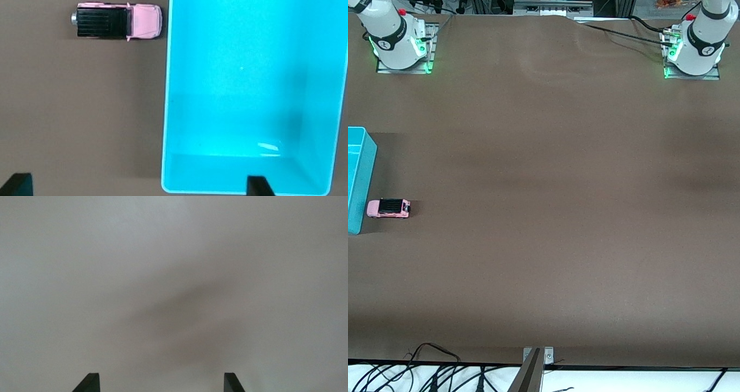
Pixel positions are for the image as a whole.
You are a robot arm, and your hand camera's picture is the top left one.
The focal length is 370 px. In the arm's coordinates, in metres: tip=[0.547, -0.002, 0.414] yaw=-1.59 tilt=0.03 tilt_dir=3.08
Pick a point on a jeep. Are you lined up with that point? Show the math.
Jeep: at (116, 21)
Where the gripper would land: (157, 51)
Offset right in the picture ≈ -0.055 m
Offset up in the picture ≈ 0.049 m
Picture right, in the arm's axes = (cos(yaw), sin(yaw)) = (cos(-1.59), sin(-1.59)) = (-0.019, -1.000)
Picture up, in the arm's axes = (-sin(yaw), cos(yaw)) = (1.000, -0.019)
Move = offset right · picture right + offset up · picture up = -0.055 · (-0.019, -1.000) + 0.049 · (1.000, -0.019) = (0.050, 0.054) m
New position = tip + move = (0.547, -0.002) + (0.050, 0.054) = (0.597, 0.052) m
Distance to move = √(0.050² + 0.054²) = 0.074 m
Lined up (within 0.02 m)? 0.074 ≥ 0.02, so no
